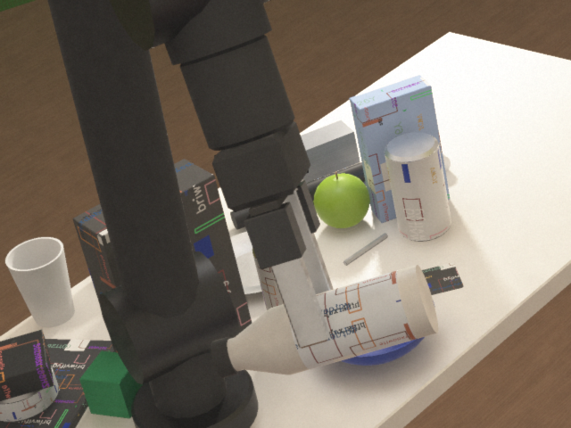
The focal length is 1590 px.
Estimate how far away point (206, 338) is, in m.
1.644
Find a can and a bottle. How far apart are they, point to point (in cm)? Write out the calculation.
Can: at (417, 186), depth ≈ 190.8 cm
Bottle: at (347, 323), depth ≈ 119.4 cm
Gap in the image plane ≈ 16.1 cm
Depth gap = 190.8 - 119.4 = 71.4 cm
Total distance = sqrt(gap in the image plane^2 + depth gap^2) = sqrt(16.1^2 + 71.4^2) = 73.2 cm
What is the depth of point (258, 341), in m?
1.215
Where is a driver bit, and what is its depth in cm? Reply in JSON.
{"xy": [365, 249], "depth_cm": 195.5}
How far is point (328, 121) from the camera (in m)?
2.259
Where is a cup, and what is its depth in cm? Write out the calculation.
Pixel: (43, 280)
Opposite edges: (27, 241), (67, 320)
Size in pixels = sqrt((67 - 27)^2 + (320 - 241)^2) = 89 px
Actual size ≈ 10.9 cm
Depth = focal length * actual size / size in pixels = 1590 * 10.9 / 89 = 194.7 cm
